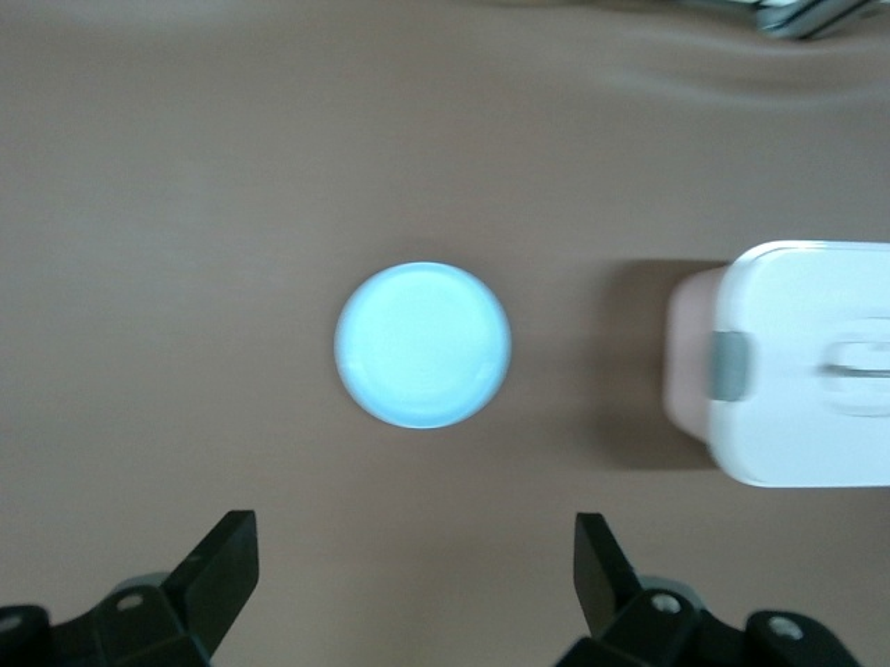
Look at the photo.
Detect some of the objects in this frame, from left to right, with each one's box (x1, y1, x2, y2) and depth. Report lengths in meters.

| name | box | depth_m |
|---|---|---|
| light blue round lid | [335, 263, 510, 428] | 0.615 |
| white plastic container | [665, 242, 890, 488] | 0.507 |

